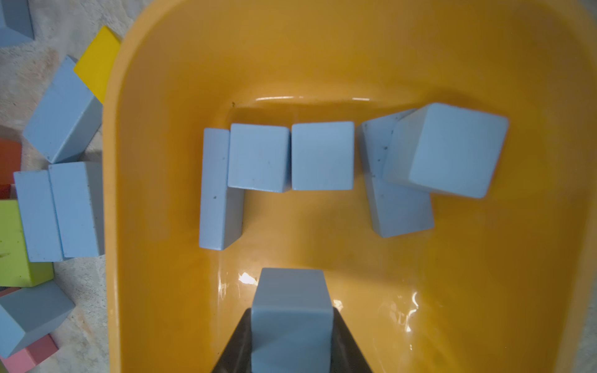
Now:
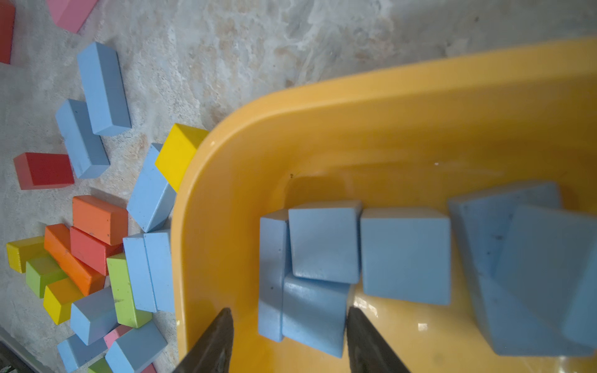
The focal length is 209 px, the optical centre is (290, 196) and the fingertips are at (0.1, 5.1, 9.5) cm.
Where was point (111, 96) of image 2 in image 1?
out of view
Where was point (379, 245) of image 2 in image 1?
[304, 147]
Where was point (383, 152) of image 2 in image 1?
[312, 87]
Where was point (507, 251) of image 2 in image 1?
[389, 155]
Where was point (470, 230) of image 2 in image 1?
[368, 142]
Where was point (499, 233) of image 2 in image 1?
[386, 145]
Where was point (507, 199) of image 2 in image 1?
[391, 119]
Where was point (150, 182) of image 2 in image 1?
[62, 99]
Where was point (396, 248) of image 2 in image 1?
[316, 148]
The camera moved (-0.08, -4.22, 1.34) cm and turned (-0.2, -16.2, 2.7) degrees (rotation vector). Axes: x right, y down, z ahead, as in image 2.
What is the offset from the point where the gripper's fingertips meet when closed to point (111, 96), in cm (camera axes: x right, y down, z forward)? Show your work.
Same point in image 1: out of view, so can't triangulate
Depth ≈ 16.9 cm
Right of the camera ≈ -14.4 cm
Down from the camera ≈ -7.6 cm
Offset = (right, down, depth) - fingertips = (-14.4, -7.6, 16.9) - (0.1, 5.1, 9.5) = (-14.5, -12.7, 7.4) cm
Would the fingertips close on that exact spot? no
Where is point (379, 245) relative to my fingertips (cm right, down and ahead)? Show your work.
Same point in image 1: (304, 147)
Lens distortion: small
Corrected for the turn = (304, 147) rotated by (0.2, 16.2, -2.7) degrees = (364, 141)
Parallax in y = 141 - 245 = -104 px
Pixels from centre = 141 - 196 = -55 px
Depth = (focal length · move down - pixels from centre · move ahead) / parallax = (209 · (-4.22) - (-55) · 1.34) / (-104) = (-881.98 - (-73.7)) / (-104) = -808.28 / (-104) = 7.8 cm
Right of the camera = (x - centre x) · depth / focal length = (379 - 290) · 7.8 / 209 = 3.3 cm
Down from the camera = (y - centre y) · depth / focal length = (245 - 196) · 7.8 / 209 = 1.8 cm
Offset = (right, down, depth) - fingertips = (3.3, 1.8, 7.8) - (0.1, 5.1, 9.5) = (3.2, -3.3, -1.7) cm
Would the fingertips close on that exact spot? no
